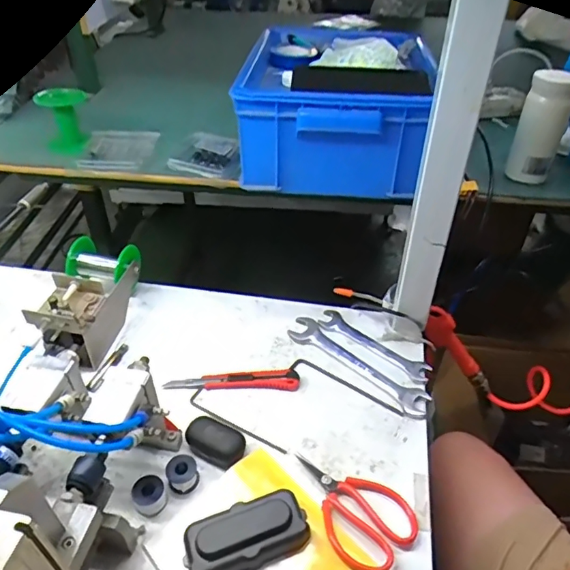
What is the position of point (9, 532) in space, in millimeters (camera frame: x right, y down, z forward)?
(-153, 138, 276)

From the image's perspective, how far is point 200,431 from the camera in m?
0.511

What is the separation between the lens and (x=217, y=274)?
71.01 inches

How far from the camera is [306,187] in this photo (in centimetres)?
62.6

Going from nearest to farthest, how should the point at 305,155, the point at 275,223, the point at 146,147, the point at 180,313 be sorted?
the point at 305,155, the point at 180,313, the point at 146,147, the point at 275,223

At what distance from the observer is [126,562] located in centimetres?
44.0

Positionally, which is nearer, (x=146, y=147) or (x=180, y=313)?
(x=180, y=313)

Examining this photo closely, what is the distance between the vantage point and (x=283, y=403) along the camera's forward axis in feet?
1.833

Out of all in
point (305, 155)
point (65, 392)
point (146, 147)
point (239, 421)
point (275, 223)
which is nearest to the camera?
point (65, 392)

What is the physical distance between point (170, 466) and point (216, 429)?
56mm

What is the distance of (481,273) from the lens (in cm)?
108.2

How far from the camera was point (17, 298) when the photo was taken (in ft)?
2.256

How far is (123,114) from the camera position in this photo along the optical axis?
920 millimetres

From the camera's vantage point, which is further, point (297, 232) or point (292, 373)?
point (297, 232)

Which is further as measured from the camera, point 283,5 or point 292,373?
point 283,5

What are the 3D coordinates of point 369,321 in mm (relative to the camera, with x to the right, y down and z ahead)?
(110, 48, 653)

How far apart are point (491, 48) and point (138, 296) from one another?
0.519 meters

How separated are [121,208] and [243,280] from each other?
59.2 cm

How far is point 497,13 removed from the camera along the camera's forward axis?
0.380 meters

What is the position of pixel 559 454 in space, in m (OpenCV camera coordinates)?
(0.598, 0.369, 1.085)

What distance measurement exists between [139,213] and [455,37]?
168.9cm

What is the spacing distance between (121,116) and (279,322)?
1.755 feet

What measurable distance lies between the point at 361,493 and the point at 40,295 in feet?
1.638
